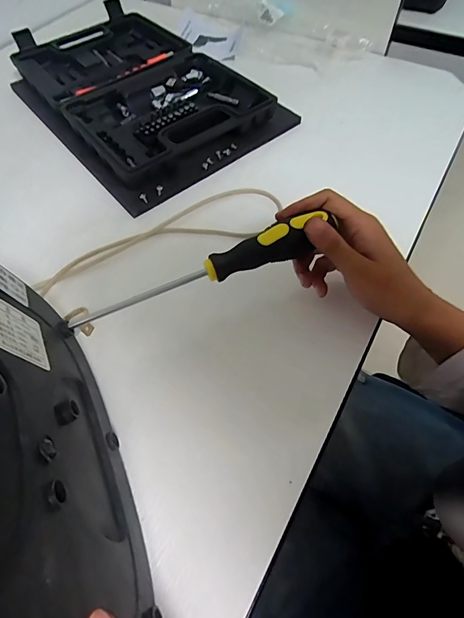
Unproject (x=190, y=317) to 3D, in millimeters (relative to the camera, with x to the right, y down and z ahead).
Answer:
(-37, 6, 343)

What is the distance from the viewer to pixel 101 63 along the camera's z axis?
1.673 ft

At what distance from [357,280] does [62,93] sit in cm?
43.4

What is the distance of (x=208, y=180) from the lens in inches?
16.69

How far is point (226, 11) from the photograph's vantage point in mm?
605

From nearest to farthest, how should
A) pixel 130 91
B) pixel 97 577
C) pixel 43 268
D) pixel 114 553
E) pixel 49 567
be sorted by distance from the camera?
pixel 49 567 < pixel 97 577 < pixel 114 553 < pixel 43 268 < pixel 130 91

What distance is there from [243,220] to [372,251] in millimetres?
150

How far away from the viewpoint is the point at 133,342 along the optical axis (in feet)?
1.059

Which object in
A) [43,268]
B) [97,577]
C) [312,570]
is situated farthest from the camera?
[312,570]

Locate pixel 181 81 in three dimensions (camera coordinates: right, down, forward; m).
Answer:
(-0.067, -0.303, 0.482)

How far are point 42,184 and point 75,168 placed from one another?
0.042m

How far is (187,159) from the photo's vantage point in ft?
1.335

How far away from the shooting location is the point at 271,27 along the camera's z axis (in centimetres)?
57.8

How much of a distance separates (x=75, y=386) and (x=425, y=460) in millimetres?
352

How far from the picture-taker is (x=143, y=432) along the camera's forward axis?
0.978ft

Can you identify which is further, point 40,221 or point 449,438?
point 449,438

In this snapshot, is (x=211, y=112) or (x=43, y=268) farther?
(x=211, y=112)

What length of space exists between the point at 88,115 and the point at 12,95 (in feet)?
0.580

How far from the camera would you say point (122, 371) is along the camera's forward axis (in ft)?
1.026

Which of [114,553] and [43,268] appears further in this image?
[43,268]

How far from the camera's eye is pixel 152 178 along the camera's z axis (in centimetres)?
39.1

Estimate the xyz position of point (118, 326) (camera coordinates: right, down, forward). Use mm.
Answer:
(-96, 14, 322)

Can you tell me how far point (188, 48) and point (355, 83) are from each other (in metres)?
0.253
